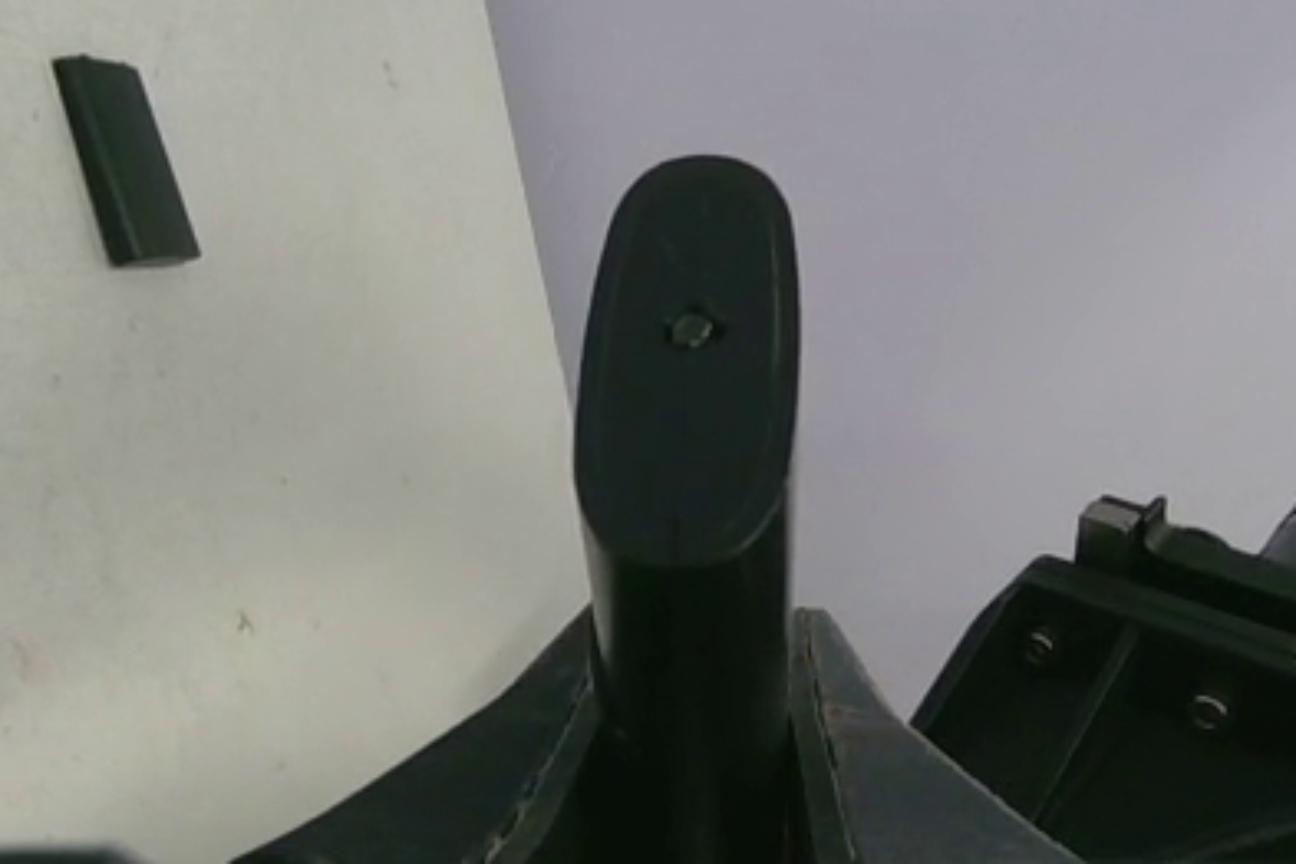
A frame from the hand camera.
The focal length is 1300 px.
* **sensor-to-short black cover distance:** 39 centimetres
* **the short black cover long side:** 6 centimetres
* **line length the table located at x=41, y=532 to the short black cover located at x=120, y=163:** 12 centimetres
